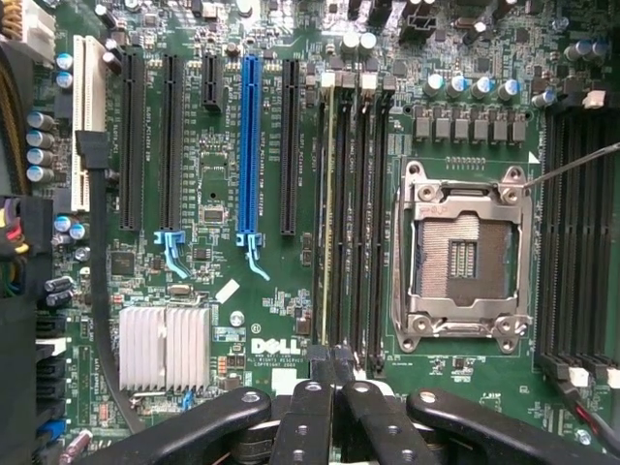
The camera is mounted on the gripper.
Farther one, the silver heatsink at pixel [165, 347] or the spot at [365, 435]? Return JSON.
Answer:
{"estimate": "silver heatsink at pixel [165, 347]"}
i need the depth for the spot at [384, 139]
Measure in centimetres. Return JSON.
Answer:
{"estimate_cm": 20.4}
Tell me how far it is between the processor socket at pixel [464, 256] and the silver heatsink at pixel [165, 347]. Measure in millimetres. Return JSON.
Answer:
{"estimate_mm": 167}
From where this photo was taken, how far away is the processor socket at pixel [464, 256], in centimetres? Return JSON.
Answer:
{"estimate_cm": 20.8}
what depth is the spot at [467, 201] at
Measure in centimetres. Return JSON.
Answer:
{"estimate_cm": 20.4}
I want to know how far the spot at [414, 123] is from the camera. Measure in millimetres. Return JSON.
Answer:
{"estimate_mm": 205}
